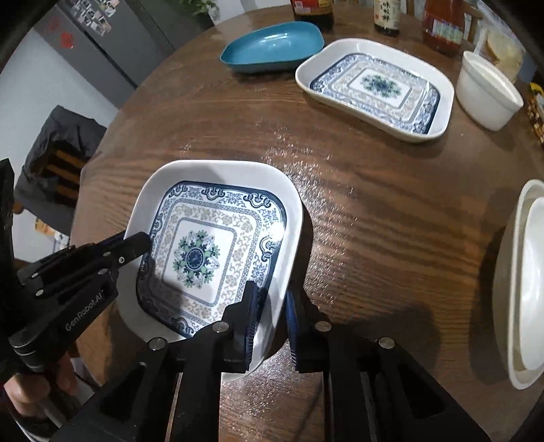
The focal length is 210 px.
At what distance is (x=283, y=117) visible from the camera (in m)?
0.169

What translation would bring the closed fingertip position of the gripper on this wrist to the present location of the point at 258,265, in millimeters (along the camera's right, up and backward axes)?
(-8, 15, -6)

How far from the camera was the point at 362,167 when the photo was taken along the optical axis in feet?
0.458

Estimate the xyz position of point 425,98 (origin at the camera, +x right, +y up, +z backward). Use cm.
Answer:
(15.9, 13.7, -13.6)

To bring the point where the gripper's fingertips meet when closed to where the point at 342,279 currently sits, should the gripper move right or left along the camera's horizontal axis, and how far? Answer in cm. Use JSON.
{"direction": "right", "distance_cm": 4.5}

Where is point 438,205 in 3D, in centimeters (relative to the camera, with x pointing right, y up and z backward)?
(12.4, 2.0, -11.7)

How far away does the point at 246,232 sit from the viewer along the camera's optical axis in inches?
5.65

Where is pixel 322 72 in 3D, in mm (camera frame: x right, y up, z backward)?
(57, 172, -171)

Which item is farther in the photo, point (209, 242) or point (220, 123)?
point (220, 123)

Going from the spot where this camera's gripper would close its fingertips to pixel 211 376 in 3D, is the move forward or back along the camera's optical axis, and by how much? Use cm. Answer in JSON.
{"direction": "back", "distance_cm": 7.6}

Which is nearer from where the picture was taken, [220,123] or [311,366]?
[311,366]

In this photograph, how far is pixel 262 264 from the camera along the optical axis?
0.135 metres

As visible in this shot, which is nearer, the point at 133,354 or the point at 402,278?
the point at 402,278

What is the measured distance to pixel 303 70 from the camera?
0.520 ft

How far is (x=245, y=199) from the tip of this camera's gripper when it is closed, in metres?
0.067

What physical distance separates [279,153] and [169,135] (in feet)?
0.467

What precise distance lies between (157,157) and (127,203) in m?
0.062

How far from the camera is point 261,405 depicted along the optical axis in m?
0.112

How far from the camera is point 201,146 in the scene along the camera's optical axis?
0.184 meters

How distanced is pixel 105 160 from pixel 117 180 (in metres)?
0.085

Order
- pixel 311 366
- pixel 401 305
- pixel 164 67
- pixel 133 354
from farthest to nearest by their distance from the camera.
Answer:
1. pixel 164 67
2. pixel 133 354
3. pixel 401 305
4. pixel 311 366

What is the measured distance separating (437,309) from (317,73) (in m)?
0.238

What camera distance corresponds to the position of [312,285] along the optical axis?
0.128 metres

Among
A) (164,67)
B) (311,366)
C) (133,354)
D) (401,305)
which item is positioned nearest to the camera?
(311,366)

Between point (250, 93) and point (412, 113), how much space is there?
0.549ft

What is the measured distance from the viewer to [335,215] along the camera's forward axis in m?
0.136

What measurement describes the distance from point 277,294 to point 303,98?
0.176 m
